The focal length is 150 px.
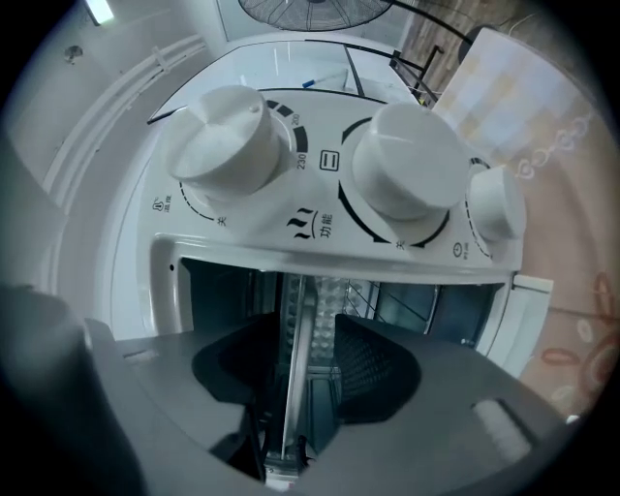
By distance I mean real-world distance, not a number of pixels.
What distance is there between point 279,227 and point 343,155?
0.03m

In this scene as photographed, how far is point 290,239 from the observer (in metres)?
0.05

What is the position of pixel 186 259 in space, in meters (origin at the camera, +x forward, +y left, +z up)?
(0.059, 0.058, -0.007)

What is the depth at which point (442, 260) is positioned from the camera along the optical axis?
0.149 feet

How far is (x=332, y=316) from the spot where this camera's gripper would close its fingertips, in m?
0.23

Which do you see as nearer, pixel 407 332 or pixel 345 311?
pixel 407 332

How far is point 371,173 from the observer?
37mm

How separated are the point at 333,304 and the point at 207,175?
31.7 cm

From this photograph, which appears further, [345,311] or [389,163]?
[345,311]

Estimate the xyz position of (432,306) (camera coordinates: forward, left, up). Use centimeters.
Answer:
(12.3, -13.5, -6.8)

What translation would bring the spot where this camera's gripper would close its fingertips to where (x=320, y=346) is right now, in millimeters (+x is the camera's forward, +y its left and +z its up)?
(201, -37, -191)

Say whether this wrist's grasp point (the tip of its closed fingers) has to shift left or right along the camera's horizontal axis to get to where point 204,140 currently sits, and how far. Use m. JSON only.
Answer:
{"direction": "left", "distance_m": 0.023}

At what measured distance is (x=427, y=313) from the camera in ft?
0.42

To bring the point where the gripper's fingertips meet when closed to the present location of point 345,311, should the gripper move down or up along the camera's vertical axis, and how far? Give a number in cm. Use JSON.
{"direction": "down", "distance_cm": 9.3}

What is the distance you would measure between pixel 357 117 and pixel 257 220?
0.176 ft

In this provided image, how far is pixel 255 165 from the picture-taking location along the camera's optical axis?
3.7 cm

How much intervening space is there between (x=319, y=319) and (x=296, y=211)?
31.5 centimetres

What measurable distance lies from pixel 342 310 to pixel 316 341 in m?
0.10

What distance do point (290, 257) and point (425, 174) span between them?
0.154ft

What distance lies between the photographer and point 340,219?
0.04 metres

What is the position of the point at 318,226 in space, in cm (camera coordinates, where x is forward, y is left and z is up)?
(4.5, -0.3, 0.6)

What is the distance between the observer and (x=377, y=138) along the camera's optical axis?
0.104 feet

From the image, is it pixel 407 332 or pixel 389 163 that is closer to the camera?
pixel 389 163

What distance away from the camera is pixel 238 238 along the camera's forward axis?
46 millimetres

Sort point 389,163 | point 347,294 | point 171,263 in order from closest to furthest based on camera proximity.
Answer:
1. point 389,163
2. point 171,263
3. point 347,294

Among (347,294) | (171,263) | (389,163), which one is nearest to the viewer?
(389,163)

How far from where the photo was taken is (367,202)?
45 millimetres
